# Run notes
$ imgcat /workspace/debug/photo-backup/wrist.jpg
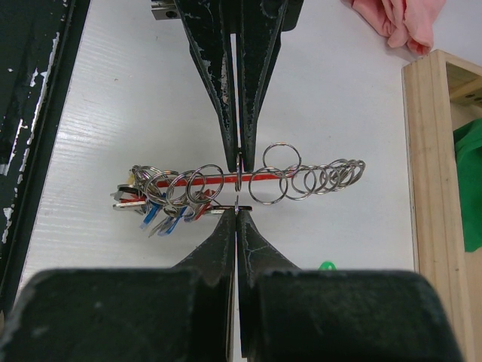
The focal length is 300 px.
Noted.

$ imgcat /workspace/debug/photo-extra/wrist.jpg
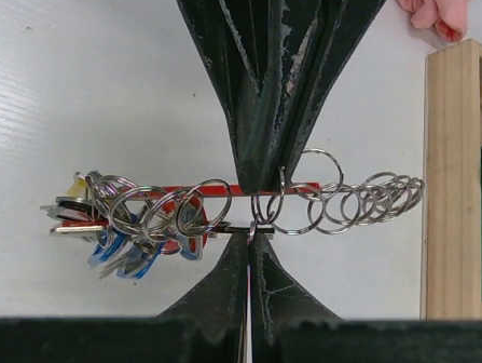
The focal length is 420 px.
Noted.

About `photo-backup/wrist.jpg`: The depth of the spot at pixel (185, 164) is 26.5 centimeters.
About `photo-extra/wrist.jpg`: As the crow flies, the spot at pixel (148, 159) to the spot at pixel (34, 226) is 7.7 centimeters.
